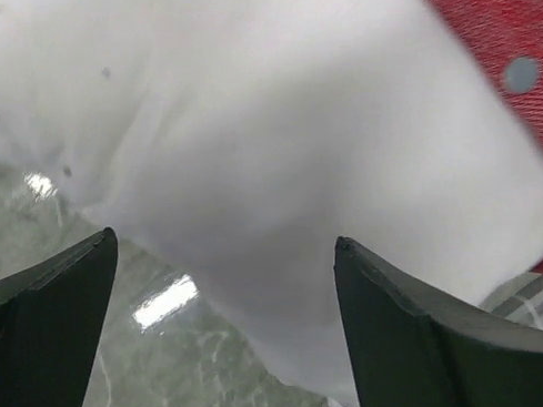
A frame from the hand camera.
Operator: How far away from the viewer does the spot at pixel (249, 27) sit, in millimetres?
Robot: ~126 millimetres
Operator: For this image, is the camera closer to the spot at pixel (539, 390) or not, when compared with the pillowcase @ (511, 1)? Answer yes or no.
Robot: Yes
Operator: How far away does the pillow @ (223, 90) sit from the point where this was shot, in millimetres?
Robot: ~131 millimetres
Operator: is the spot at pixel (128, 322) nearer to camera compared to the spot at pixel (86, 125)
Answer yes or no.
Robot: No
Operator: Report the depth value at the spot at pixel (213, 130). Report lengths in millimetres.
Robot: ~135 millimetres
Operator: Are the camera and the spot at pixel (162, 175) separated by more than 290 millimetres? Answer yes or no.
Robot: No
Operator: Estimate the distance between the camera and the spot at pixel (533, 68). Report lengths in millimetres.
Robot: ~141 millimetres
